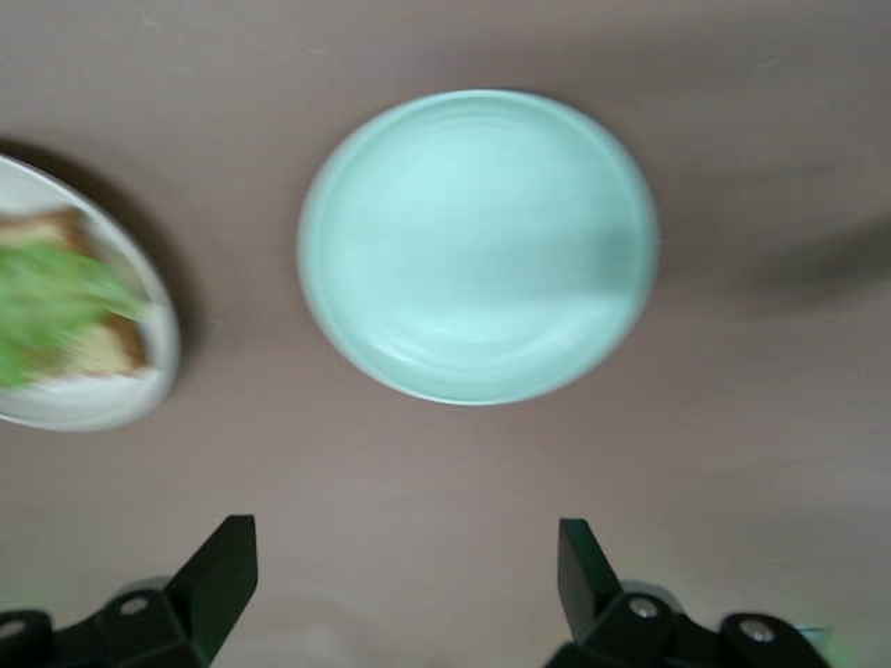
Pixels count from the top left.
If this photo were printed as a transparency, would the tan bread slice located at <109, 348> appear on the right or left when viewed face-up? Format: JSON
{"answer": "left"}
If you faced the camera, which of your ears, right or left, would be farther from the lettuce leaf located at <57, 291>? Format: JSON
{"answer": "left"}
